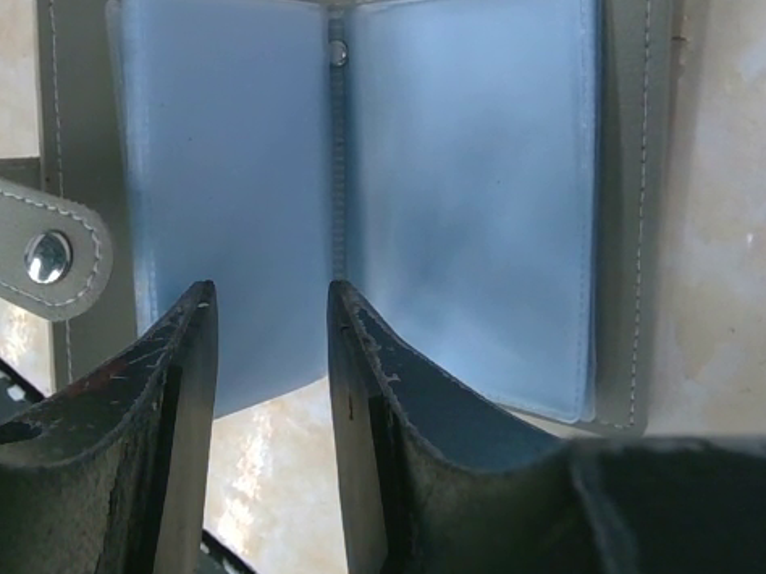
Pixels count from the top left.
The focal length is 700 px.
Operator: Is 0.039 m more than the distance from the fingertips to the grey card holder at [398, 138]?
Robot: No
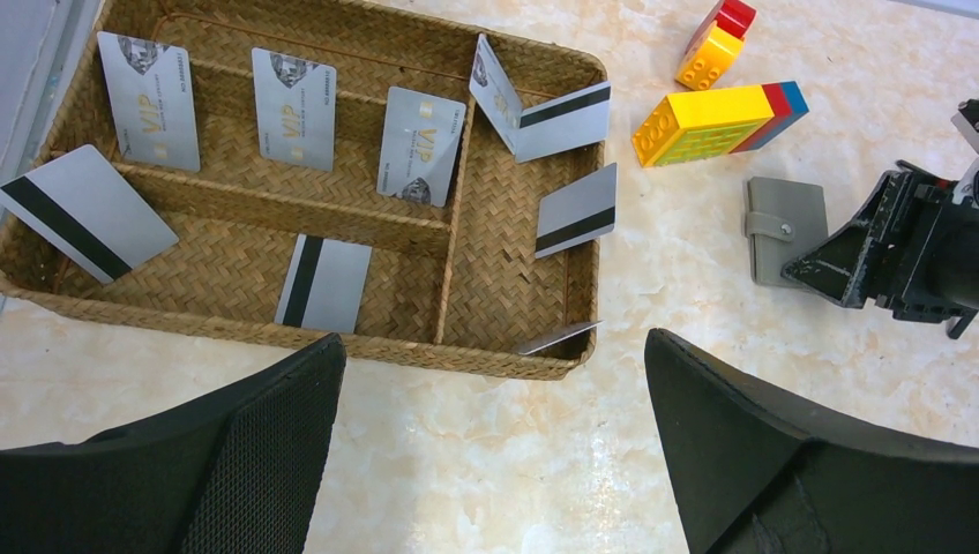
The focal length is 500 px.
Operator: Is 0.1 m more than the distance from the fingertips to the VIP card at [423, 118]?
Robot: No
